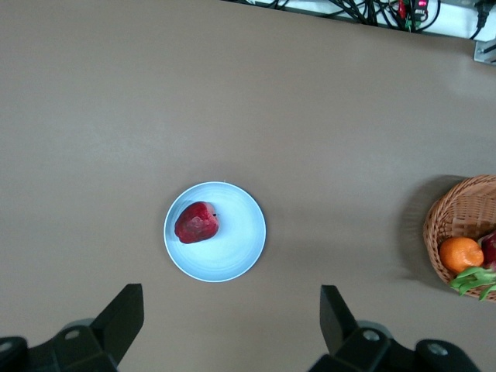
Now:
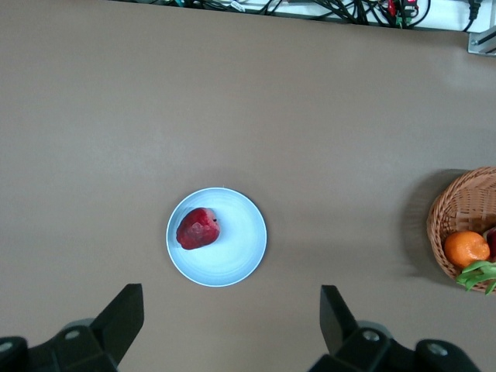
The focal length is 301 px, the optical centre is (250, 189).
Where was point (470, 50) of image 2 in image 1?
[475, 58]
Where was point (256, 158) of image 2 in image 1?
[258, 154]
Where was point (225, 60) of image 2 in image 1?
[233, 53]
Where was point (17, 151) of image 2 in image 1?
[11, 134]
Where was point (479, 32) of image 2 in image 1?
[485, 41]
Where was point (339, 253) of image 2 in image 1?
[337, 253]
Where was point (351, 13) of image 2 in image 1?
[362, 13]
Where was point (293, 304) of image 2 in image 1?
[288, 302]
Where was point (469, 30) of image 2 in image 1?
[476, 38]
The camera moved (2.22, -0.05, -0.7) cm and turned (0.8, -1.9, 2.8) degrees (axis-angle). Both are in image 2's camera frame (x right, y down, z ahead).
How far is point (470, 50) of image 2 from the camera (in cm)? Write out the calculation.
Match in image 1: (475, 58)
Lens distortion: small
Without the rotation = (475, 58) rotated by (-0.8, 1.9, -2.8) degrees = (483, 48)
Parallax in x = 483 - 470 = 13 px
Pixels from centre = 483 - 250 = 233 px
Depth = (focal length * move right - pixels from centre * move ahead) / parallax = (301 * 2.22 - 233 * (-0.7)) / 13 = (668.22 - (-163.1)) / 13 = 831.32 / 13 = 63.9 cm
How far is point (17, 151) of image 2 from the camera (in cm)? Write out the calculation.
Match in image 1: (11, 134)
Lens distortion: small
Without the rotation = (11, 134) rotated by (-0.8, 1.9, -2.8) degrees = (25, 151)
Parallax in x = 25 - 17 = 8 px, too small to triangulate
Depth ≈ 59.6 cm
